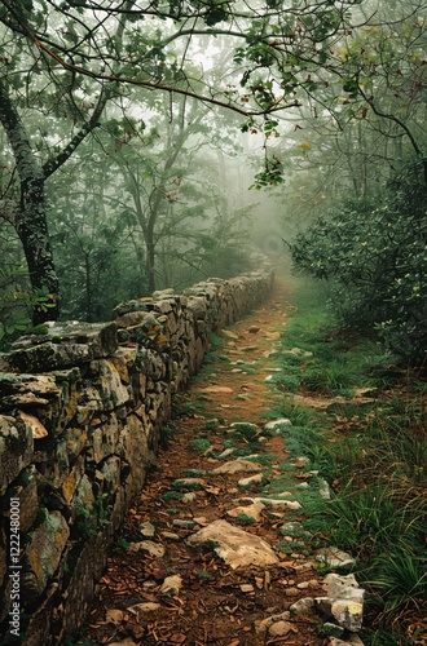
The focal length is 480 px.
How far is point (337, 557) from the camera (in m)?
2.902
